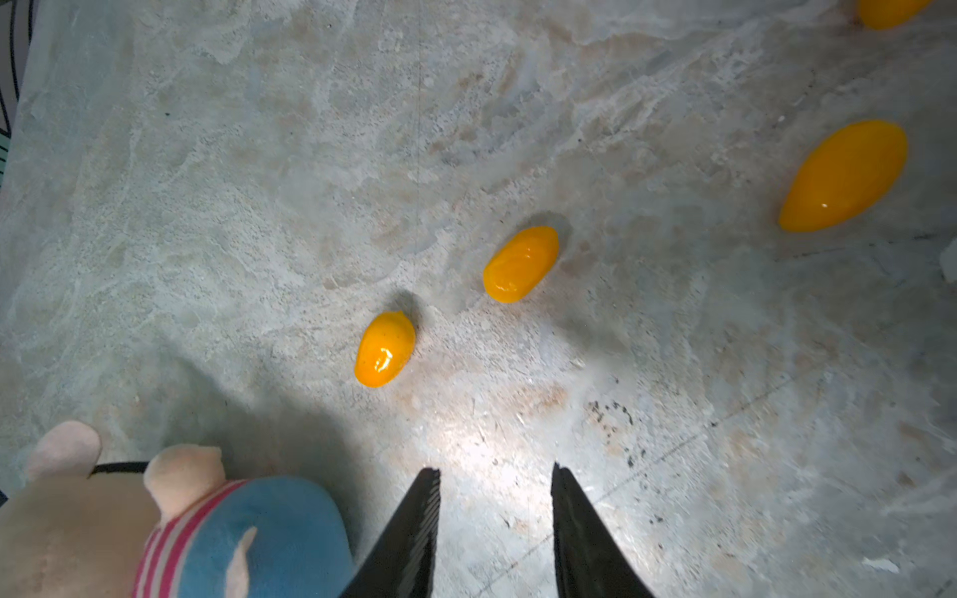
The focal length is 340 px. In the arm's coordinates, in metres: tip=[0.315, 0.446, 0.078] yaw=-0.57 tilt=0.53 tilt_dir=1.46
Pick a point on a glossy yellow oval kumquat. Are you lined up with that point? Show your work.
Glossy yellow oval kumquat: at (387, 343)
Where the gripper would land: (524, 408)
Gap right in the picture: about -0.062 m
Gap up in the picture: about 0.029 m
Picture right, in the arm's axes = (cos(yaw), sin(yaw)) = (cos(-0.57), sin(-0.57)) = (0.842, -0.540)
Picture up, in the arm's axes = (-sin(yaw), cos(yaw)) = (0.540, 0.842)
Move = gap right * picture right + gap up * picture up = -0.062 * (0.842, -0.540) + 0.029 * (0.540, 0.842) = (-0.037, 0.058) m
Target = tip + move = (0.315, 0.446) + (-0.037, 0.058) = (0.278, 0.504) m
Distance to move = sqrt((-0.037)^2 + 0.058^2) = 0.069 m
Lined up (within 0.02 m)? 0.069 >= 0.02, so no
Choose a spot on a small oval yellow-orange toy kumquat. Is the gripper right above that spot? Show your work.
Small oval yellow-orange toy kumquat: at (852, 169)
Where the gripper would land: (524, 408)
Gap right in the picture: about 0.114 m
Gap up in the picture: about 0.091 m
Picture right, in the arm's axes = (cos(yaw), sin(yaw)) = (cos(-0.57), sin(-0.57)) = (0.842, -0.540)
Picture up, in the arm's axes = (-sin(yaw), cos(yaw)) = (0.540, 0.842)
Move = gap right * picture right + gap up * picture up = 0.114 * (0.842, -0.540) + 0.091 * (0.540, 0.842) = (0.145, 0.015) m
Target = tip + move = (0.315, 0.446) + (0.145, 0.015) = (0.460, 0.461) m
Distance to move = sqrt(0.145^2 + 0.015^2) = 0.146 m
Lined up (within 0.02 m)? 0.146 >= 0.02, so no
